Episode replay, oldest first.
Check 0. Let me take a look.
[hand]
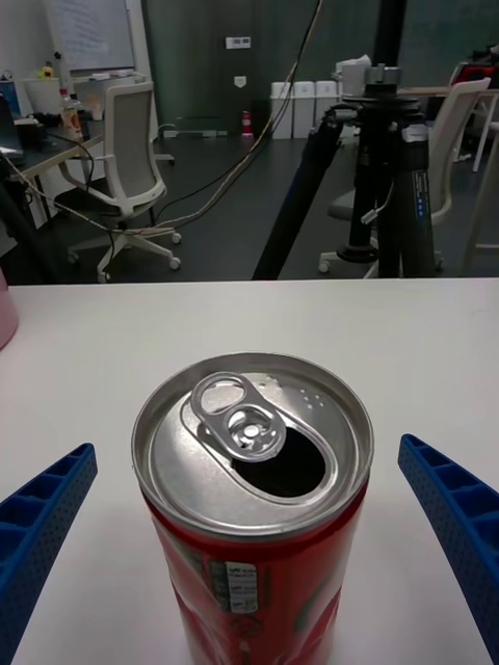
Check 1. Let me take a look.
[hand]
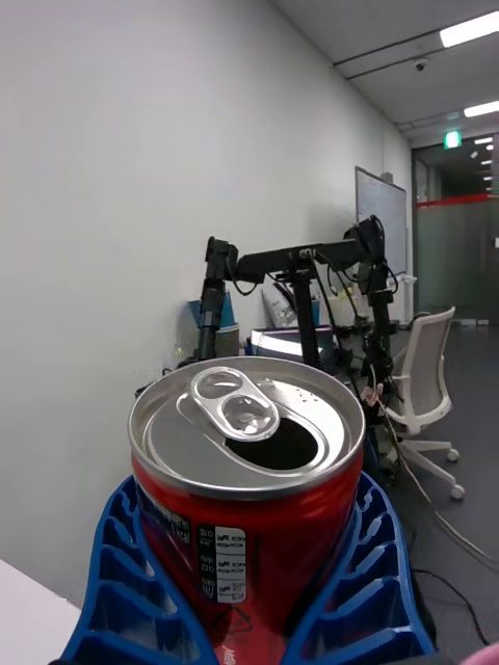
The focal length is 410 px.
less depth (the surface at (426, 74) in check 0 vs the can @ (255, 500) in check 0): the can @ (255, 500) in check 0
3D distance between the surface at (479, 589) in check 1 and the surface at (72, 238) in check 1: 1.948 m
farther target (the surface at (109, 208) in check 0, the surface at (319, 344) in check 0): the surface at (109, 208) in check 0
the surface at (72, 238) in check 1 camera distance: 1.363 m
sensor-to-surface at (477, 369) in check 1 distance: 4.050 m
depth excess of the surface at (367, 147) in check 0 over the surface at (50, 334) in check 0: 0.221 m
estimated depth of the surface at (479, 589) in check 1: 1.511 m
